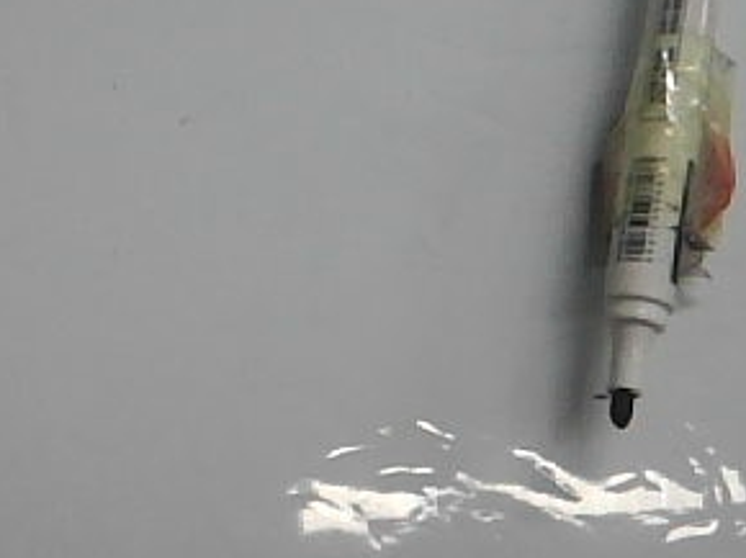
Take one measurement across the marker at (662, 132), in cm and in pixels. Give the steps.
Actual span ~ 2.5 cm
Edge pixels: (616, 132), (727, 134)
Span in pixels = sqrt((727 - 616)**2 + (134 - 132)**2) = 111 px
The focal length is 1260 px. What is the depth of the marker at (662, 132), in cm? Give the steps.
Distance = focal length * actual span / span in pixels = 1260 * 2.5 / 111 = 28.4 cm
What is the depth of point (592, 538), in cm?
27.3
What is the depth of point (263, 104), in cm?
28.9
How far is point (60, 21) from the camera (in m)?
0.29
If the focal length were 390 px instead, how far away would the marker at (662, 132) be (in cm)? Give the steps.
Distance = focal length * actual span / span in pixels = 390 * 2.5 / 111 = 8.8 cm
